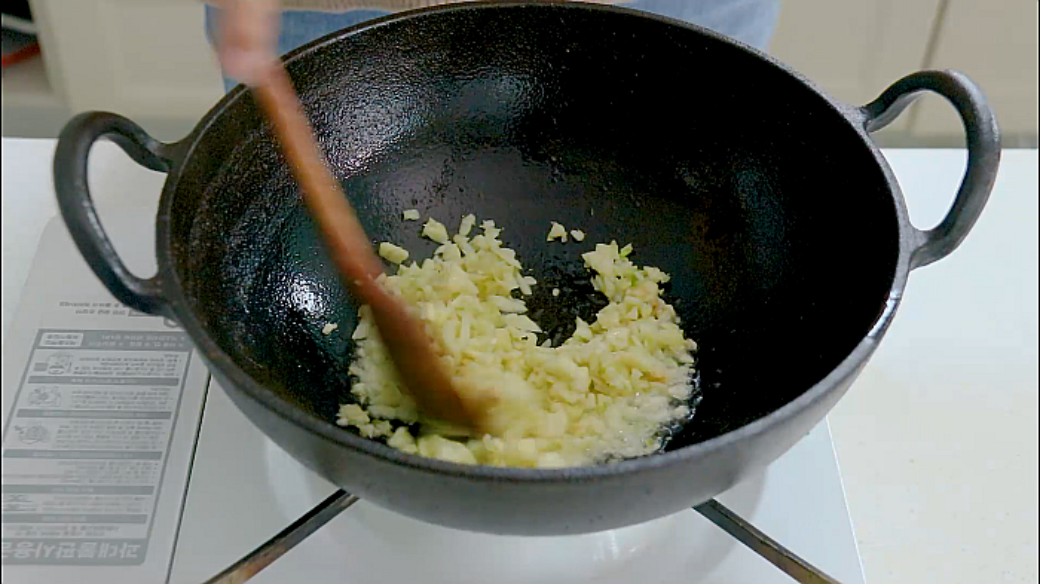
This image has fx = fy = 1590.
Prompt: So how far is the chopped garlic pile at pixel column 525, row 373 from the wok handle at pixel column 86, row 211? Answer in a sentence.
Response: Measured in 3D, the distance from the chopped garlic pile at pixel column 525, row 373 to the wok handle at pixel column 86, row 211 is 22.9cm.

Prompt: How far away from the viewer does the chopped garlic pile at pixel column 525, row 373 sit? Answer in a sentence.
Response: In this image, the depth of the chopped garlic pile at pixel column 525, row 373 is roughly 73.9cm.

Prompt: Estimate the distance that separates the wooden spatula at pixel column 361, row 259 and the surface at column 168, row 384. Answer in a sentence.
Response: The 3D distance between the wooden spatula at pixel column 361, row 259 and the surface at column 168, row 384 comes to 12.7cm.

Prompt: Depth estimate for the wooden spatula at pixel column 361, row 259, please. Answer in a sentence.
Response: The range from the camera to the wooden spatula at pixel column 361, row 259 is 69.2cm.

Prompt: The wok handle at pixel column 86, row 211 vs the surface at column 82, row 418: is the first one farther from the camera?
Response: no

